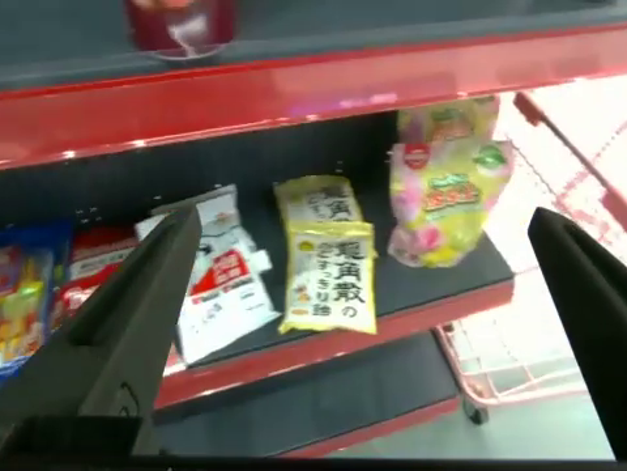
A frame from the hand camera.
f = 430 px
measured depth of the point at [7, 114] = 23.8 cm
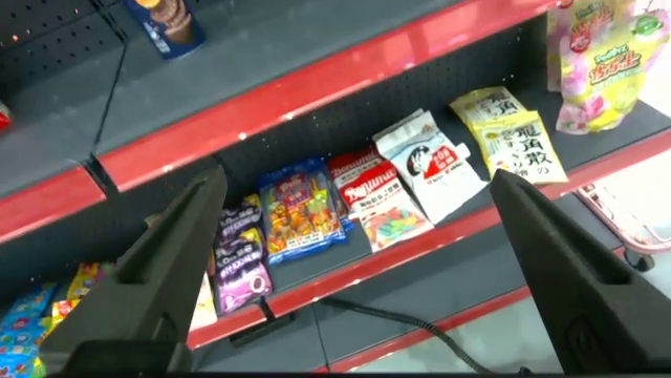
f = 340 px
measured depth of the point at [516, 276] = 95.5 cm
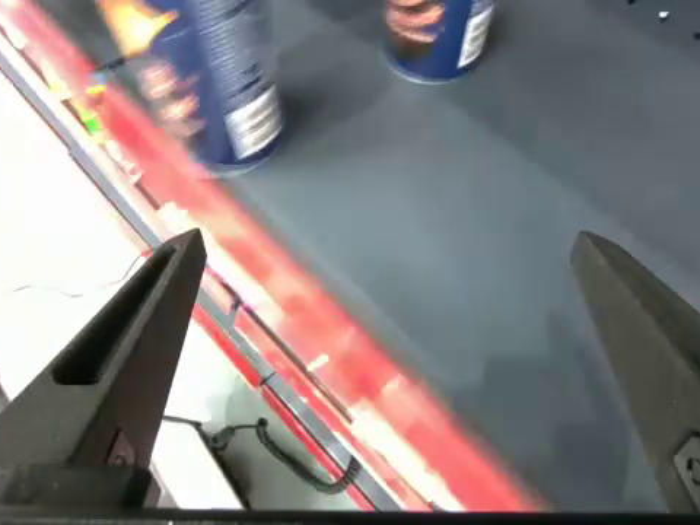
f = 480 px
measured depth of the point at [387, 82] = 31.3 cm
